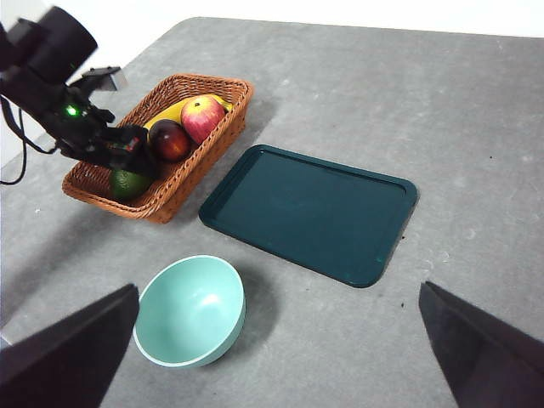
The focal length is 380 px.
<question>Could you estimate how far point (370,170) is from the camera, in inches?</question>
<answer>20.8 inches</answer>
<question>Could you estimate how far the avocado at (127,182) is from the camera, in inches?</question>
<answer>21.7 inches</answer>
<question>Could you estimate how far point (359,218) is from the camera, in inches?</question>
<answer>18.9 inches</answer>
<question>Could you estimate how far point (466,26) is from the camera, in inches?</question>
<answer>26.6 inches</answer>
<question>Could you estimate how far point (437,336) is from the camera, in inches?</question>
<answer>4.3 inches</answer>
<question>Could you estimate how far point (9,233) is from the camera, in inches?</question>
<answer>24.2 inches</answer>
